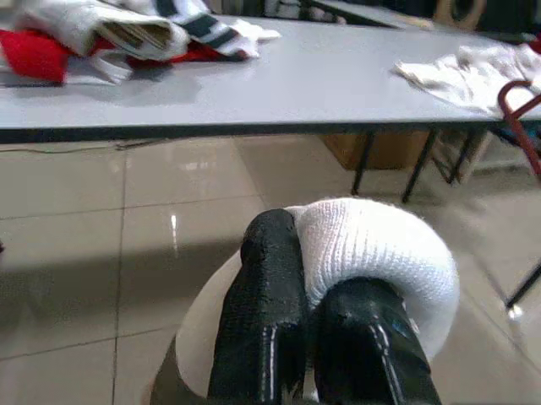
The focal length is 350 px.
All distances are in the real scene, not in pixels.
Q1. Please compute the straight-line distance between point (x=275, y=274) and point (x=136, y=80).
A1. Close to 17.4 inches.

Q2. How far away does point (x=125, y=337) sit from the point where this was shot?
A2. Looks like 35.9 inches.

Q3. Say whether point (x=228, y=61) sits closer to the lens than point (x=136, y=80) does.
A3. No.

